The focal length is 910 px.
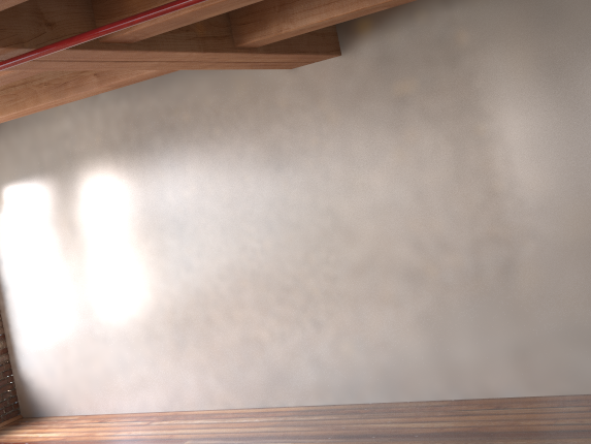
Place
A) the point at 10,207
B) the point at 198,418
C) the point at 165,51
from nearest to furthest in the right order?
the point at 165,51
the point at 198,418
the point at 10,207

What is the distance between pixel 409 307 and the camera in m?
8.02

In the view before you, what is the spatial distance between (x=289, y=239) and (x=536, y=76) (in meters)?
2.67

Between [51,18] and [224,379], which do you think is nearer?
[51,18]

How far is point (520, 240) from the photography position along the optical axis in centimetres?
747

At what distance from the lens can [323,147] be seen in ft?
26.9

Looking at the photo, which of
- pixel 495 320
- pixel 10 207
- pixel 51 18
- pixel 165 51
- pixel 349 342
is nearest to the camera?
pixel 51 18

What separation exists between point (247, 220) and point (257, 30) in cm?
271

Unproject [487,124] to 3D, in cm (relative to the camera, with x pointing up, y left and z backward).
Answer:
(79, -155, -746)

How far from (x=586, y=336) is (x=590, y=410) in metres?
0.62

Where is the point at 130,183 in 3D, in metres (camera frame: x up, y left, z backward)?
(0.40, 1.70, -9.32)

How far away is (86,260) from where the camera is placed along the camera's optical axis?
32.0 feet

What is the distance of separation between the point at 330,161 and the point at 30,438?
4340mm

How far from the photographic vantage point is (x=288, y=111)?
831 centimetres

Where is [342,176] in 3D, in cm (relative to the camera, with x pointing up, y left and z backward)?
(41, -42, -815)

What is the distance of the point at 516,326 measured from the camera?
24.9 feet

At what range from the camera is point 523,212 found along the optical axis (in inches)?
292

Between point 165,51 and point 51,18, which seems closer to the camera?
point 51,18

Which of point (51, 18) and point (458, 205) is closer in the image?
point (51, 18)

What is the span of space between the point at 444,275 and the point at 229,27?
2.87m

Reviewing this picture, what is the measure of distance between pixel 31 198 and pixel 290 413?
12.6 feet

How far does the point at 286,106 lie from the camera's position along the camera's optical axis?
832 centimetres

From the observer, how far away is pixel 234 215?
8761 mm
